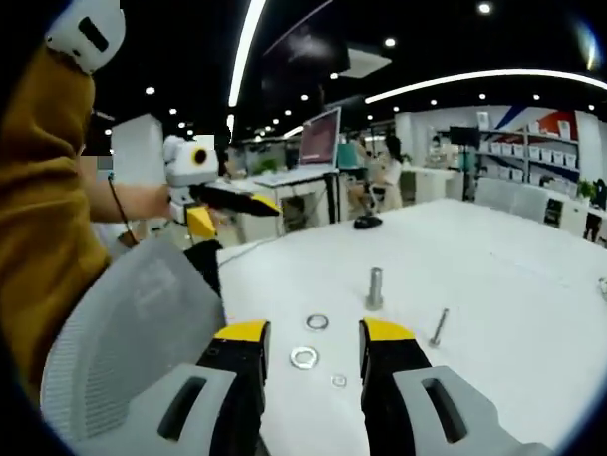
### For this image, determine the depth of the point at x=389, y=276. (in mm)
Roughly 377 millimeters from the viewpoint.

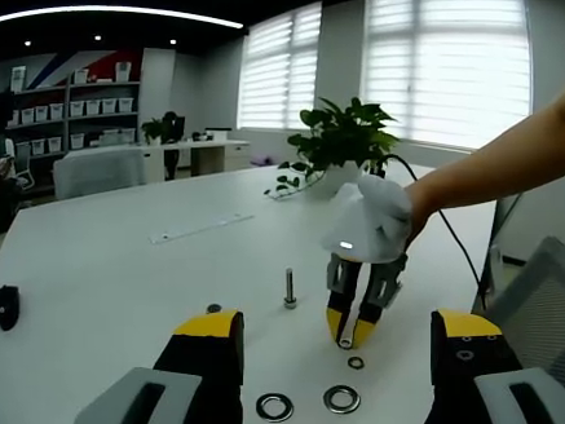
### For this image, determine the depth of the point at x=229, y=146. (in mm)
Roughly 3296 millimeters from the viewpoint.

